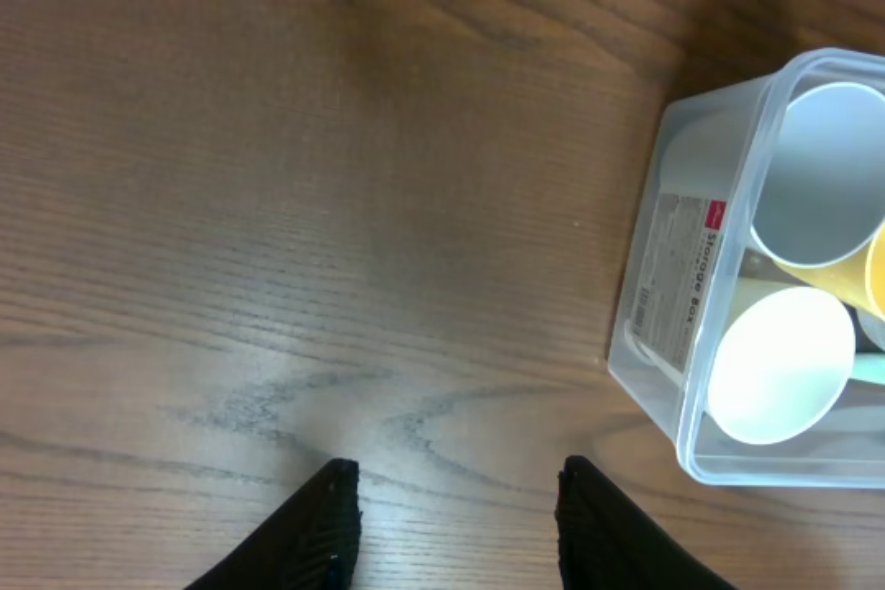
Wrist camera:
1. I need to point straight at the white cup @ (833, 181). How much left/right, how much up/down in centimetres?
Move 18.1 cm to the right and 1.2 cm up.
2. how far do I still have to push forward to be even with the white cup @ (833, 181)
Use centimetres.
17.5 cm ahead.
3. In gripper-forward terms, how far away is the container @ (698, 261) from the tips in centimetres?
Around 14.6 cm to go.
4. State the lateral offset of the container @ (698, 261) with respect to the gripper tips. Use centimetres.
11.1 cm to the right, approximately.
